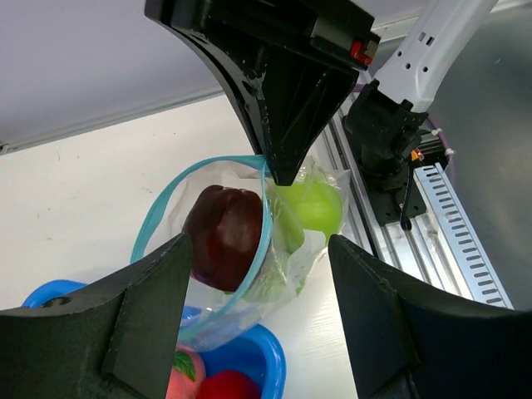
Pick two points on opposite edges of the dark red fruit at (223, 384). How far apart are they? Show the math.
Physical span ≈ 6.2 cm
Edge pixels: (201, 384), (255, 384)
Apparent span = 255 - 201 = 54 px
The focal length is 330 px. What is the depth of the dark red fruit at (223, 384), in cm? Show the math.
Distance from the camera = focal length × physical span / apparent span = 330 × 6.2 / 54 = 37.9 cm
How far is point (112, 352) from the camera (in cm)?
7.2
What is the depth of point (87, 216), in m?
0.560
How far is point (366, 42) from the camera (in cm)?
15.8
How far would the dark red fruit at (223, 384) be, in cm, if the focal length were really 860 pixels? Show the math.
Distance from the camera = focal length × physical span / apparent span = 860 × 6.2 / 54 = 98.7 cm
